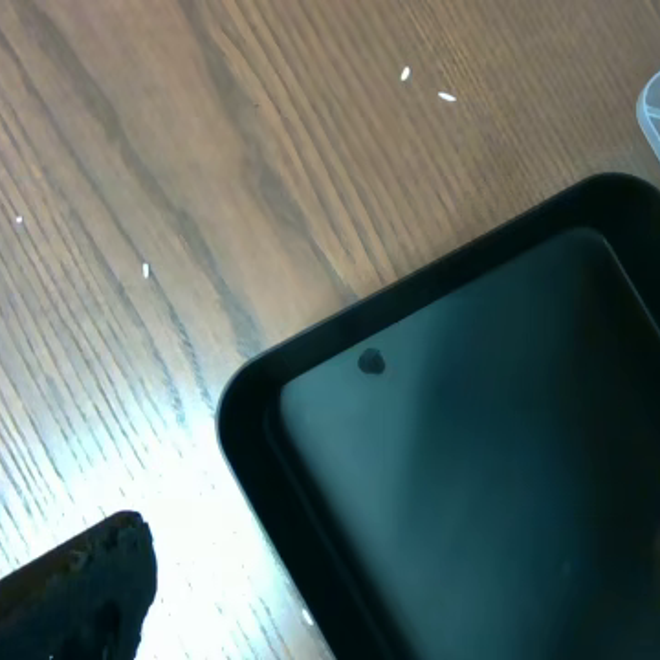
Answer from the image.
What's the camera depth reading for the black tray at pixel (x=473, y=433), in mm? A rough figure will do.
Roughly 253 millimeters from the viewpoint.
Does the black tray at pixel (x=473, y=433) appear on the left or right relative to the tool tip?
Right, no doubt.
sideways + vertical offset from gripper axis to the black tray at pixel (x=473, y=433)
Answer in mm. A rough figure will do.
Move the gripper 31 millimeters right and 78 millimeters down.
